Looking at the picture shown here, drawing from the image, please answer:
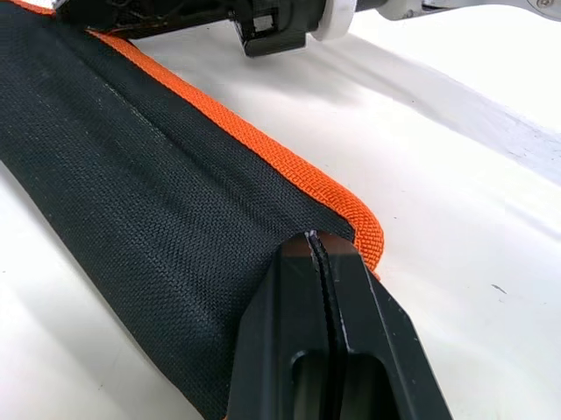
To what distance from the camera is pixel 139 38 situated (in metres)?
0.157

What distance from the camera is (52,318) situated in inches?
3.61

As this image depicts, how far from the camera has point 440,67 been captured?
9.01 inches

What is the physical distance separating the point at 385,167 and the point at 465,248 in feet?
0.151

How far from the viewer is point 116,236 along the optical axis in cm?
9.0

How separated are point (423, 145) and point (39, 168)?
160 millimetres

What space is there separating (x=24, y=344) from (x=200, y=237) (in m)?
0.052

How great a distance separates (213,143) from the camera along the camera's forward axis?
0.369ft

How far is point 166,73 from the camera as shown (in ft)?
0.441

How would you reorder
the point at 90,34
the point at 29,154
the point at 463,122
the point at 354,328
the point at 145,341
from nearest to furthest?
1. the point at 354,328
2. the point at 145,341
3. the point at 29,154
4. the point at 90,34
5. the point at 463,122

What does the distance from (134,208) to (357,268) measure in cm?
6.1

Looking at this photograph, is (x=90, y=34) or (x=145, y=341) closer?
(x=145, y=341)

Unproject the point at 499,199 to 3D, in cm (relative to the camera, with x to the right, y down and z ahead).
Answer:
(10.1, -0.4, 15.8)

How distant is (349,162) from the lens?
148 mm

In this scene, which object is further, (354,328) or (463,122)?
(463,122)

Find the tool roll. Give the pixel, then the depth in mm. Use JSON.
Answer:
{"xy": [167, 220], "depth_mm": 93}

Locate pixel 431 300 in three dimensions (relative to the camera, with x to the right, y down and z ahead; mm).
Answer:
(50, 30, 113)

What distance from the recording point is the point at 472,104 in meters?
0.210
